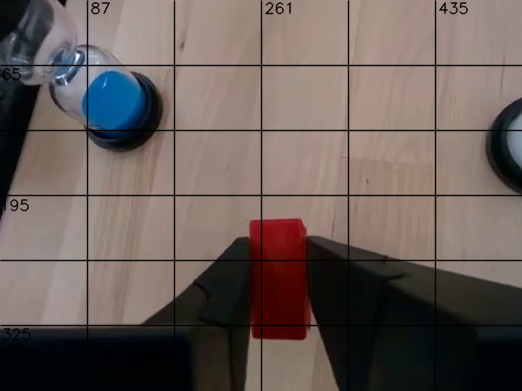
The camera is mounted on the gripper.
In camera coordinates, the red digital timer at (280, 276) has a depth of 0.099 m.
